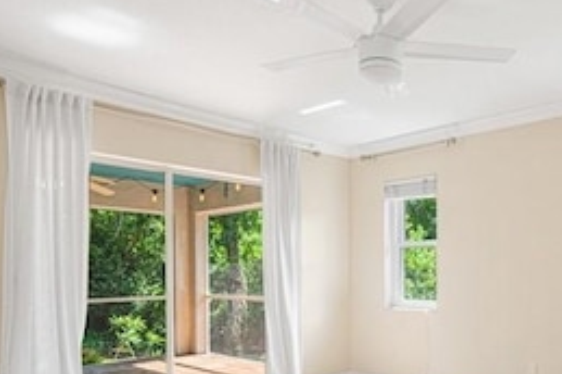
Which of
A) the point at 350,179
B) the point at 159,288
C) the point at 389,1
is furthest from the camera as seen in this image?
the point at 350,179

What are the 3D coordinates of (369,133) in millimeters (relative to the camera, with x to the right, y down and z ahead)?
(933, -520, 5094)

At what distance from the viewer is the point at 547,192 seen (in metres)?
3.75

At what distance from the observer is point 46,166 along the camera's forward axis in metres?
3.99

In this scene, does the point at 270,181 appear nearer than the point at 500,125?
No

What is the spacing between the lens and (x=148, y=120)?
4.61m

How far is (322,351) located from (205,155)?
7.50 feet

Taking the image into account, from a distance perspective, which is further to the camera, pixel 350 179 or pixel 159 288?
pixel 350 179

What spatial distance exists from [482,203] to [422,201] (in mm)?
846

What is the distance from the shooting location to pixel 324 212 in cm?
550

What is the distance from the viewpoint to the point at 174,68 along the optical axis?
3842mm

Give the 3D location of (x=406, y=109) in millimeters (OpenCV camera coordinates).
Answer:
(1105, -654, 4297)

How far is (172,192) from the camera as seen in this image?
4747mm

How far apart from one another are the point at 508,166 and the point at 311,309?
2512 mm

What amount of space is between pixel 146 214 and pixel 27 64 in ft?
4.20

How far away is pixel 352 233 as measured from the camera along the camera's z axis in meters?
5.66

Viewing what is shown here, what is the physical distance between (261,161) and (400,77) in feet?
8.70

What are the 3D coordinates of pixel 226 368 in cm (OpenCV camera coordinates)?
(-52, 190, 534)

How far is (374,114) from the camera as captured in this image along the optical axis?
4.47 meters

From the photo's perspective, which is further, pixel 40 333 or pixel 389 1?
pixel 40 333

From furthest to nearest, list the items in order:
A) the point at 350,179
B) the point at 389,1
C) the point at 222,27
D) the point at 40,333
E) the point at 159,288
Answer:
the point at 350,179
the point at 159,288
the point at 40,333
the point at 222,27
the point at 389,1

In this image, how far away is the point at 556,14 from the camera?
2501 mm

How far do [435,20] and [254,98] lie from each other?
1.87 m
